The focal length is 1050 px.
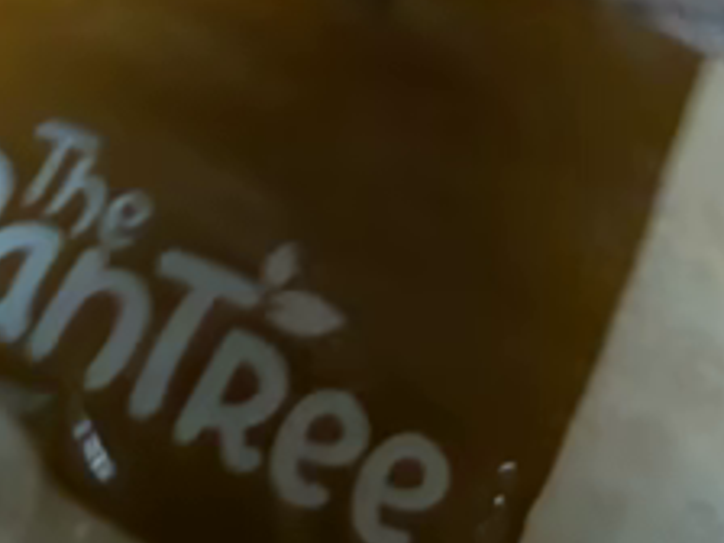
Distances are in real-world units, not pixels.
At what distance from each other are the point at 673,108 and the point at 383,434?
4.3 cm

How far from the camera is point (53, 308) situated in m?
0.087

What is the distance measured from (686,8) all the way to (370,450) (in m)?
0.062

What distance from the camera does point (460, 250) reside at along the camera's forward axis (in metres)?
0.093

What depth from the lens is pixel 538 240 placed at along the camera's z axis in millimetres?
95

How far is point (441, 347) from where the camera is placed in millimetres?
90

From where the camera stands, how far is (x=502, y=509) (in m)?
0.090

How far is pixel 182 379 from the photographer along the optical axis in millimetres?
87

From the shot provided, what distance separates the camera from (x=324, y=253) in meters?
0.090

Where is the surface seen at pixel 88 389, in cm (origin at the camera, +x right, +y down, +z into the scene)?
(-2.3, 1.0, 8.7)

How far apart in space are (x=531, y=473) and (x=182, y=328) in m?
0.032

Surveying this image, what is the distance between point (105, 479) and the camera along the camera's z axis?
86mm

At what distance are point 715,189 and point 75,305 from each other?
6.1cm

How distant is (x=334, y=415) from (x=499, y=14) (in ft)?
0.136

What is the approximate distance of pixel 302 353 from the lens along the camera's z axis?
88mm

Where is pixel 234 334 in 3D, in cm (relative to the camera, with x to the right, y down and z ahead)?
(-1.1, 0.5, 8.7)

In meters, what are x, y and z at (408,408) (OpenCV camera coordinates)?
(0.004, 0.011, 0.089)

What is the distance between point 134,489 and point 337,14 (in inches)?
1.80
